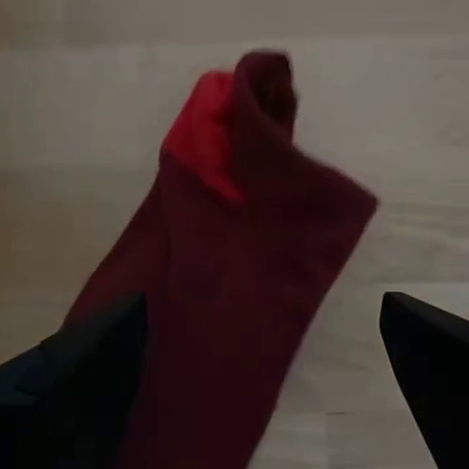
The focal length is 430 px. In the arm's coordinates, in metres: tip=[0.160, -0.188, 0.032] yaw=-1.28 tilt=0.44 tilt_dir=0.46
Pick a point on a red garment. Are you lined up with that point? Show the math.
Red garment: pixel (240, 282)
Going straight down, the gripper lands at: (265, 299)
Offset right in the image ≈ -0.009 m
Offset up in the image ≈ 0.006 m
Image right, in the arm's axes = (cos(yaw), sin(yaw)) = (cos(-1.28), sin(-1.28)) = (0.287, -0.958)
Image up, in the arm's axes = (-sin(yaw), cos(yaw)) = (0.958, 0.287)
Move = offset right × image right + offset up × image up = -0.009 × (0.287, -0.958) + 0.006 × (0.958, 0.287) = (0.003, 0.010) m
Goal = tip + move = (0.160, -0.188) + (0.003, 0.010) = (0.163, -0.178) m
Distance to move = √(0.003² + 0.010²) = 0.010 m
Lined up (within 0.02 m)? 0.010 < 0.02, so yes
